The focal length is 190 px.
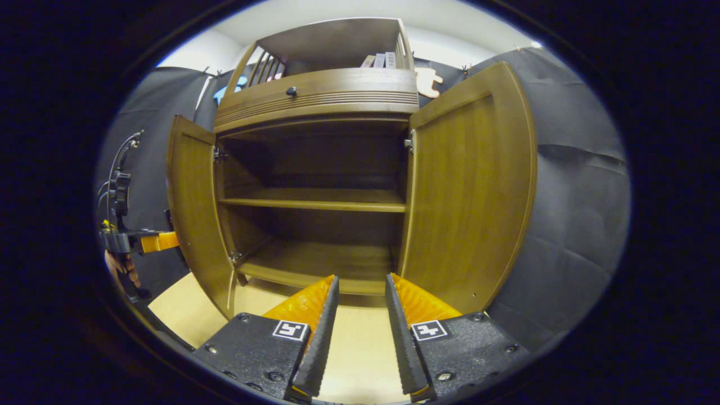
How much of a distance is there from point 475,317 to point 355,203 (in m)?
0.374

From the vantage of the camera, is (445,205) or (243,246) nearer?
(445,205)

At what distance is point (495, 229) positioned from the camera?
12.2 centimetres

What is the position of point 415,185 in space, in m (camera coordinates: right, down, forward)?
(0.107, -0.046, 0.337)

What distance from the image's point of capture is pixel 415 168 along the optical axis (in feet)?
1.097

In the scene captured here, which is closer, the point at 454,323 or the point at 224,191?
the point at 454,323

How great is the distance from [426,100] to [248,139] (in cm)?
98.5

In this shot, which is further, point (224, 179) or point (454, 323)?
point (224, 179)

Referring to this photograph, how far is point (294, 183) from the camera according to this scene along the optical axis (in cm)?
68.2

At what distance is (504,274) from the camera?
10.2 centimetres

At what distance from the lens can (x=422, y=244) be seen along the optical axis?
300 mm

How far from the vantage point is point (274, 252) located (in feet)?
2.092

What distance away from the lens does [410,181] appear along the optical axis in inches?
13.99

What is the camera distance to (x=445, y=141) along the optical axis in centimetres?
20.8

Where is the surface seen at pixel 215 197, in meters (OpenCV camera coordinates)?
(-0.420, -0.031, 0.395)

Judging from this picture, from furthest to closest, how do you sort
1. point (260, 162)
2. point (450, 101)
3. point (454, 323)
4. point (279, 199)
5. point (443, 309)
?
1. point (260, 162)
2. point (279, 199)
3. point (450, 101)
4. point (443, 309)
5. point (454, 323)

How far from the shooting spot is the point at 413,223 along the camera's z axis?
13.73 inches

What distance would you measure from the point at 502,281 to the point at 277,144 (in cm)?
79.8

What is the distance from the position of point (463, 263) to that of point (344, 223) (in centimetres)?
60.1

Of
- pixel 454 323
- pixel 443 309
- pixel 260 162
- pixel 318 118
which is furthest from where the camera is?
pixel 260 162

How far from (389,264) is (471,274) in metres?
0.493

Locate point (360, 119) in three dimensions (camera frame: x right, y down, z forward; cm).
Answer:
(-0.2, -21.6, 35.3)

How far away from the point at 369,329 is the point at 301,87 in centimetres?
77.6
